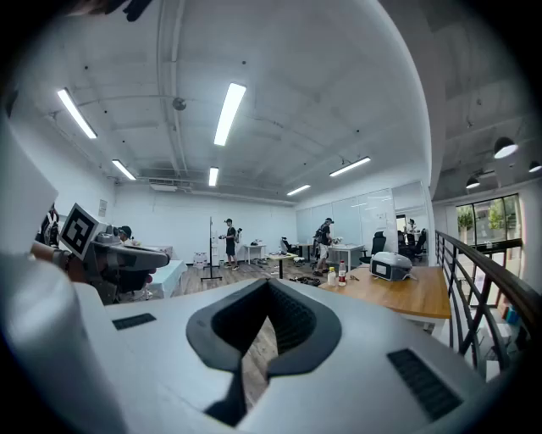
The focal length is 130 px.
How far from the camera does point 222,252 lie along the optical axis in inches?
201.47

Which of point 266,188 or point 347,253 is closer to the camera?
point 347,253

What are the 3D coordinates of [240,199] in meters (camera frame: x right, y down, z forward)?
(-1.422, -0.761, 5.872)

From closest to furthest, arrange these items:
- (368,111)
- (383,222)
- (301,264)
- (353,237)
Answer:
(368,111) → (383,222) → (353,237) → (301,264)

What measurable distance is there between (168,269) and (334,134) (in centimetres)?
470.9

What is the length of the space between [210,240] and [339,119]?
457.7 cm

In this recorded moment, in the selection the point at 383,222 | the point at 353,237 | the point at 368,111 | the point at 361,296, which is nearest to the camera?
the point at 361,296

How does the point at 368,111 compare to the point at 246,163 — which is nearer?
the point at 368,111

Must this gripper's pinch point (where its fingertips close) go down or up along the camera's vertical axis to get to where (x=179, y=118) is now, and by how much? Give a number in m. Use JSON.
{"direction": "up", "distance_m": 2.187}

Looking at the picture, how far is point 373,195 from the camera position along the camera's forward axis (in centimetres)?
349.4

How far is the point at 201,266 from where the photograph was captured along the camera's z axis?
4280mm

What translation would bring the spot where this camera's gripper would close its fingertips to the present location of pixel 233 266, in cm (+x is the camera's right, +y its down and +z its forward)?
(-139.0, 185.1, 442.9)

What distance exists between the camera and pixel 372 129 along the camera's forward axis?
240.7 cm

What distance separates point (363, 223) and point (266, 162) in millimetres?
3973

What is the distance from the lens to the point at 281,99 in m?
2.10

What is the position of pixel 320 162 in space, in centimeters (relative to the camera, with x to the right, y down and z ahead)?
(172.5, -185.0, 407.5)

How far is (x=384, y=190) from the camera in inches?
124.90

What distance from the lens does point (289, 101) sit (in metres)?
2.14

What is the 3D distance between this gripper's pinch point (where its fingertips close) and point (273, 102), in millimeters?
3194

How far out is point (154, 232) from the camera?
4.07m

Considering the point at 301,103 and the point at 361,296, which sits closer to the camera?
the point at 361,296

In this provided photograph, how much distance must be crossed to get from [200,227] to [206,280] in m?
2.45

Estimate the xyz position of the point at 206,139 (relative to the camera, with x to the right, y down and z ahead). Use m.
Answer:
(-1.721, -2.049, 2.931)

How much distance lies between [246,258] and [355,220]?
4.66 m

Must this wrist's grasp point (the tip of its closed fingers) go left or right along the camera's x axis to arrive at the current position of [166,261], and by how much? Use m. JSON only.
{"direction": "left", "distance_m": 0.178}

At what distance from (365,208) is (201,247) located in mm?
6244

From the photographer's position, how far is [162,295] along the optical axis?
3.201 ft
